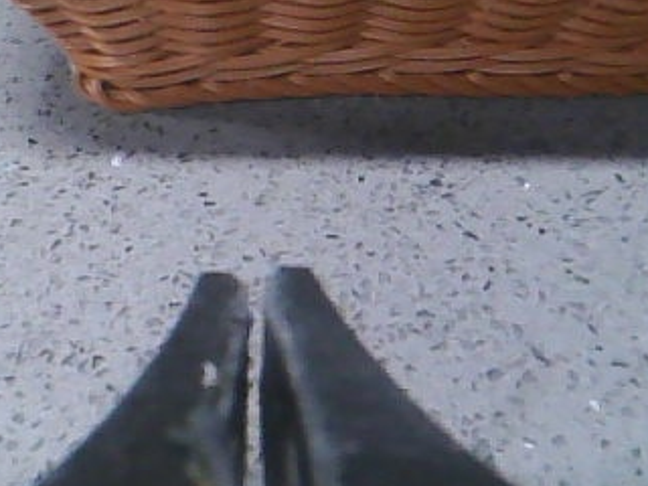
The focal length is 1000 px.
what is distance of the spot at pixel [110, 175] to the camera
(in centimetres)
20.9 centimetres.
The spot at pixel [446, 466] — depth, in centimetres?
7.5 centimetres.
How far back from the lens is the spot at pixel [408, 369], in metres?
0.174 metres.
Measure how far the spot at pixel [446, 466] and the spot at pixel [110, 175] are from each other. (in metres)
0.148 metres.
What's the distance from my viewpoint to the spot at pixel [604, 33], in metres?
0.208 metres.
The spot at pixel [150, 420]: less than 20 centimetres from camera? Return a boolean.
True
